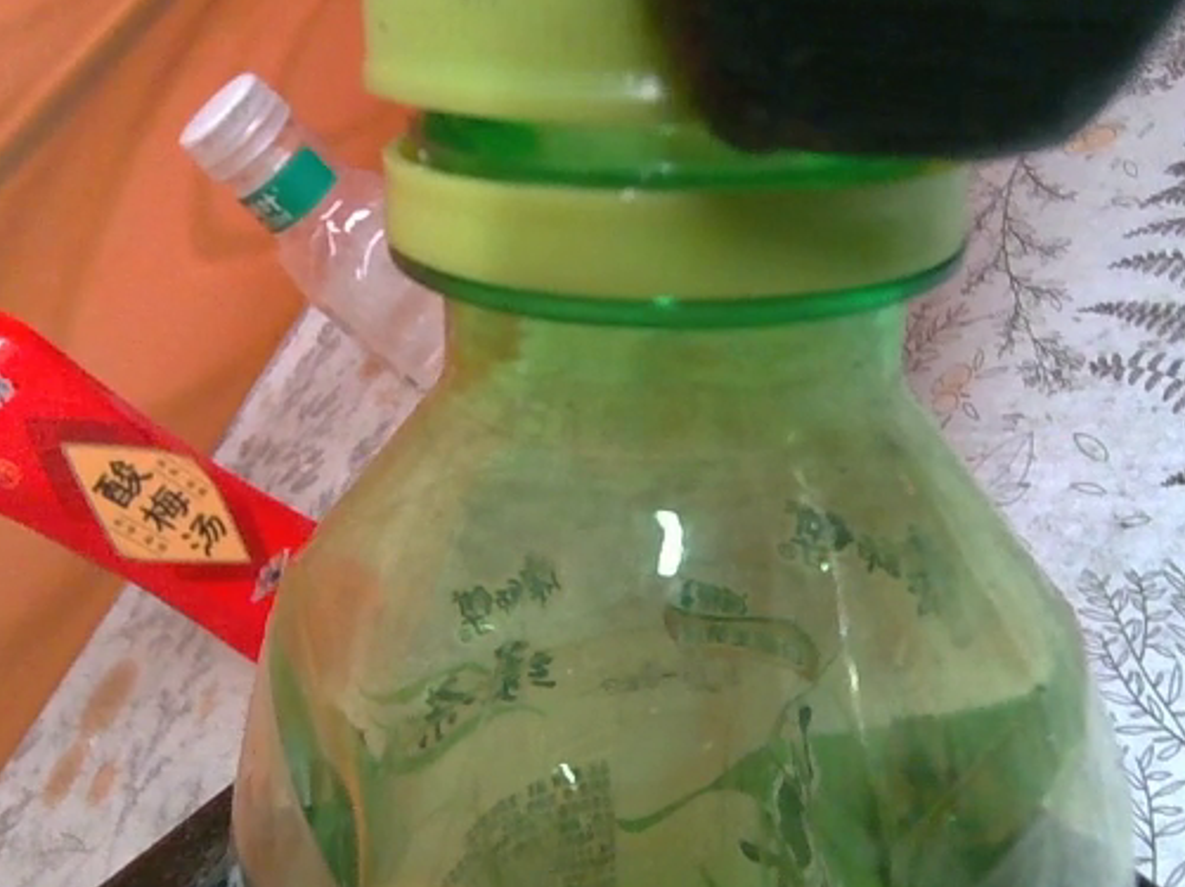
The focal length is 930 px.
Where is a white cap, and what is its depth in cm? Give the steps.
Position in the image: (240, 121)
Opposite edges: (199, 163), (273, 89)
Span in the image = √((273 − 199)² + (163 − 89)²) = 105 px
Physical span ≈ 3.9 cm
Depth = focal length × physical span / span in the image = 930 × 3.9 / 105 = 34.5 cm
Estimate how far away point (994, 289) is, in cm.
29.8
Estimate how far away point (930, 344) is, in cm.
30.0
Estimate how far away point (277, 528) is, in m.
0.360
